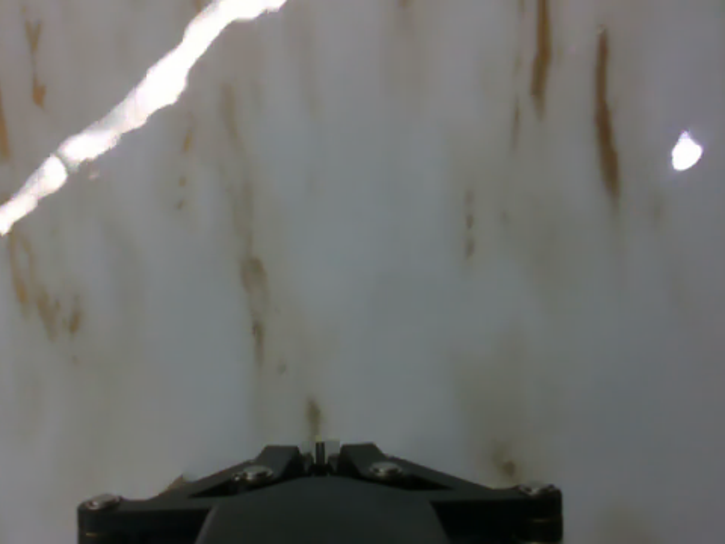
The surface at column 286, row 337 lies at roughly thirty centimetres from the camera.
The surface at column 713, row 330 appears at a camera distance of twenty-nine centimetres.
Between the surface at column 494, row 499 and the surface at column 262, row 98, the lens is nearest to the surface at column 494, row 499.
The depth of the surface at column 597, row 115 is twenty-nine centimetres.
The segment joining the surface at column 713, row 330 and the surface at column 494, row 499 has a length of twenty-one centimetres.
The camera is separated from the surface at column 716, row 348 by twenty-eight centimetres.
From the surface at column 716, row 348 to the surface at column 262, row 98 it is twenty-two centimetres.
